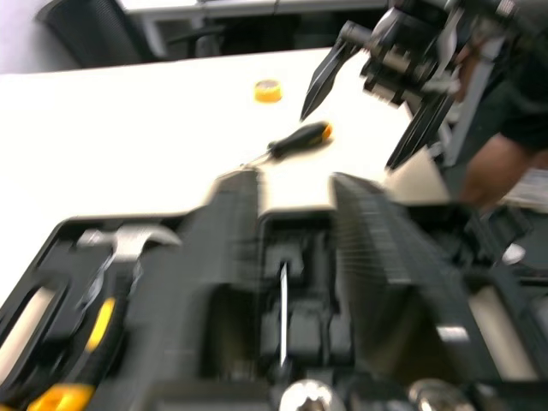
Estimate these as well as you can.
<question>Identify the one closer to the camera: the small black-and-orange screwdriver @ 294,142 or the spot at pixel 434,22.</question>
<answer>spot at pixel 434,22</answer>
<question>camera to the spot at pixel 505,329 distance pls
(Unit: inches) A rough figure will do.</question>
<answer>9</answer>
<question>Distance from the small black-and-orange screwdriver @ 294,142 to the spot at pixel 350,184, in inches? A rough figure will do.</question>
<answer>12</answer>
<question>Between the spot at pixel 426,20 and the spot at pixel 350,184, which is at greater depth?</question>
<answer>spot at pixel 426,20</answer>
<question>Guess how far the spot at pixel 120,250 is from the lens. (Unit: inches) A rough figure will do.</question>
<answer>11</answer>
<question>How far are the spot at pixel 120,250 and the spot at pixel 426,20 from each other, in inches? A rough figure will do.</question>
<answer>11</answer>
